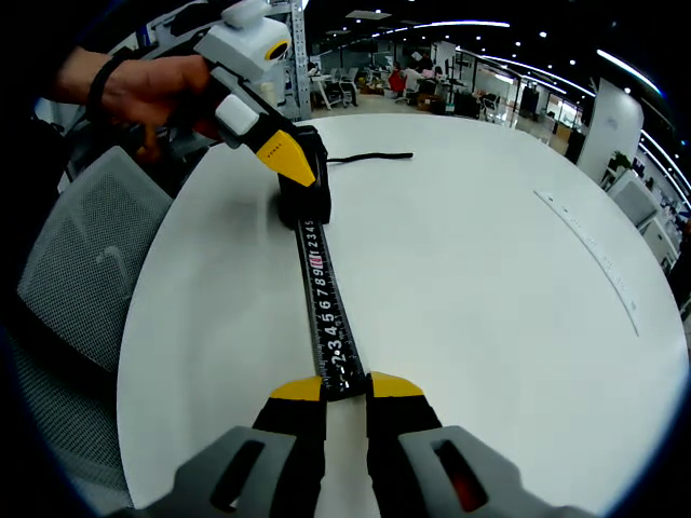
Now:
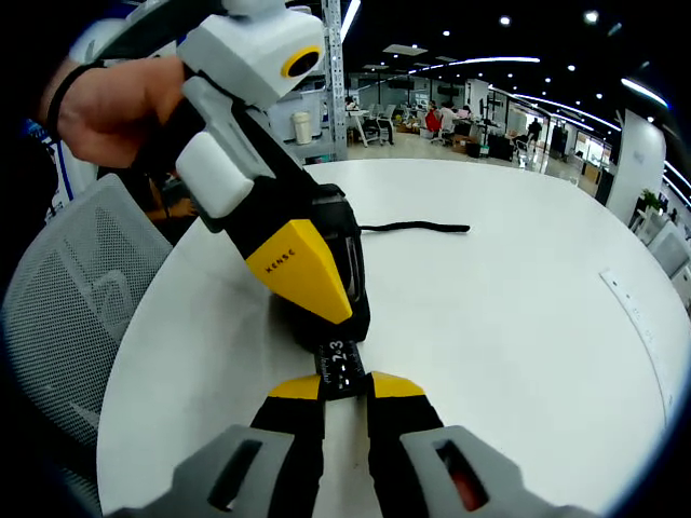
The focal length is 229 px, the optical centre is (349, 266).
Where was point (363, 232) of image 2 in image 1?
[330, 163]
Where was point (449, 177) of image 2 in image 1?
[400, 125]
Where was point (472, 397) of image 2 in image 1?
[410, 243]
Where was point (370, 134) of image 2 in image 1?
[333, 97]
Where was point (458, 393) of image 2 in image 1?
[399, 240]
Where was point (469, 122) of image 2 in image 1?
[434, 82]
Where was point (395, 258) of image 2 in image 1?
[351, 174]
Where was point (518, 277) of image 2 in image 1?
[449, 183]
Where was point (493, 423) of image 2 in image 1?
[430, 259]
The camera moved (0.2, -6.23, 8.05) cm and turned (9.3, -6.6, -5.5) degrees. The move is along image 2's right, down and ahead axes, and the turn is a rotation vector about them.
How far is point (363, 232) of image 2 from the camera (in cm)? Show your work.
Same point in image 1: (330, 163)
Lens distortion: too large to triangulate
Depth by eye ≈ 24.5 cm
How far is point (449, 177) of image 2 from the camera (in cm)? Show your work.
Same point in image 1: (400, 125)
Lens distortion: too large to triangulate
Depth by eye ≈ 39.0 cm
